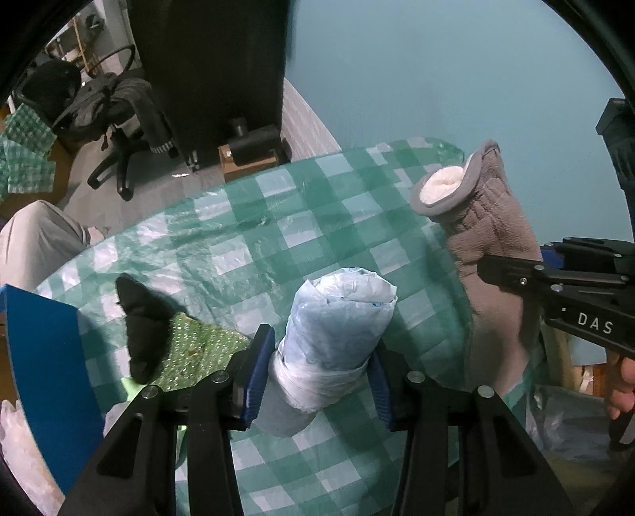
[request] Tell me whether the table located at column 237, row 246 is closer to the camera than the rolled plastic bag located at column 333, row 325. (Y/N)
[reply] N
[request] Seen from the camera, which is farther off, the spot at column 379, row 92 or the spot at column 481, row 237?
[reply] The spot at column 379, row 92
[request] Looking at this photo, what's the depth of the spot at column 405, row 88?
[reply] About 326 millimetres
[request] Between the rolled plastic bag located at column 333, row 325 and the table located at column 237, row 246, how far is it?
[reply] About 161 millimetres
[request] How far does the camera sit from the spot at column 477, row 329?
[reply] About 134 millimetres
[request] How far away does the spot at column 501, row 120 sit from the point where this was shot?
[reply] About 205 millimetres
